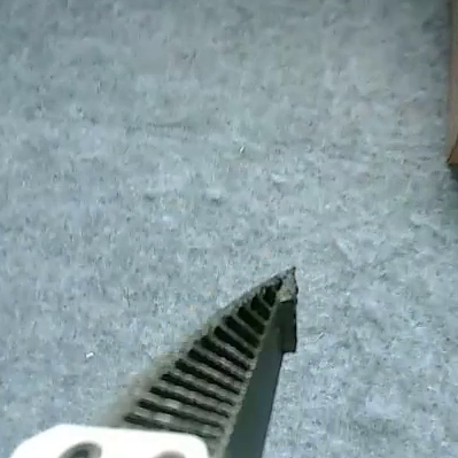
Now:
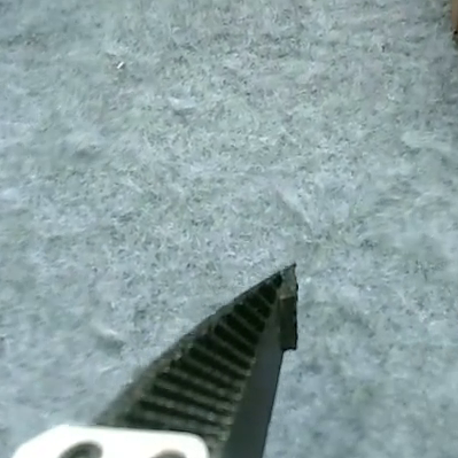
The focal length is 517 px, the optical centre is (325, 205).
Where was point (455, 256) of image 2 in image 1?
[435, 291]
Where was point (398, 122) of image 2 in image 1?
[409, 207]
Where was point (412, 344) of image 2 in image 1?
[405, 339]
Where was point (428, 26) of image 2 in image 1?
[433, 152]
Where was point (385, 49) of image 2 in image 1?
[405, 162]
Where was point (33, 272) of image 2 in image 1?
[179, 272]
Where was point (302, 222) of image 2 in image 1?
[346, 260]
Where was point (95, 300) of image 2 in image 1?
[217, 293]
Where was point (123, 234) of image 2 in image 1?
[236, 255]
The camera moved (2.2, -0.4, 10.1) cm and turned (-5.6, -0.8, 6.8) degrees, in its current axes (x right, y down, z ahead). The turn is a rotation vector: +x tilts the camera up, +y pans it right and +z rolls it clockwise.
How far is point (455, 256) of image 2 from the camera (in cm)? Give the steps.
In image 1: (435, 291)
Lens distortion: small
Without the rotation = (435, 291) rotated by (5.6, 0.8, -6.8) degrees = (448, 226)
Parallax in y = 226 - 256 = -30 px
Pixels from centre = 226 - 205 = 21 px
Depth = (focal length × move down - pixels from centre × move ahead) / parallax = (517 × (-0.4) - 21 × 10.1) / (-30) = (-206.8 - 212.1) / (-30) = -418.9 / (-30) = 14.0 cm
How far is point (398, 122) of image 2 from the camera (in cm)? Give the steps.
In image 1: (409, 207)
Lens distortion: small
Without the rotation = (409, 207) rotated by (5.6, 0.8, -6.8) degrees = (414, 146)
Parallax in y = 146 - 122 = 24 px
Pixels from centre = 146 - 205 = -59 px
Depth = (focal length × move down - pixels from centre × move ahead) / parallax = (517 × (-0.4) - (-59) × 10.1) / 24 = (-206.8 - (-595.9)) / 24 = 389.1 / 24 = 16.2 cm
